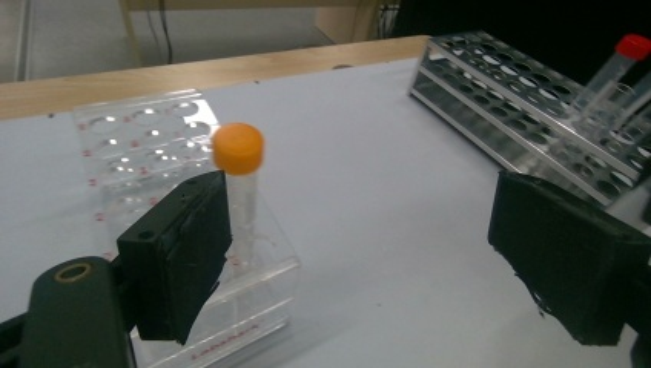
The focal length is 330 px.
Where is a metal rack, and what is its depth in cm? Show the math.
Location: (493, 105)
Edge pixels: (421, 58), (637, 178)
Apparent span = sqrt((637 - 421)**2 + (178 - 58)**2) = 247 px
Real span ~ 23.4 cm
Depth = focal length * real span / apparent span = 330 * 23.4 / 247 = 31.3 cm
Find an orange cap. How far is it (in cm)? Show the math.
Location: (238, 140)
Edge pixels: (237, 123), (237, 174)
Apparent span = 174 - 123 = 51 px
Real span ~ 2.1 cm
Depth = focal length * real span / apparent span = 330 * 2.1 / 51 = 13.6 cm
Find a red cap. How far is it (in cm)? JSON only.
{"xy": [633, 46], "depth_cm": 26.6}
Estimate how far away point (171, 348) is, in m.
0.153
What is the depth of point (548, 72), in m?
0.354
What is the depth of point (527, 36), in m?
1.000
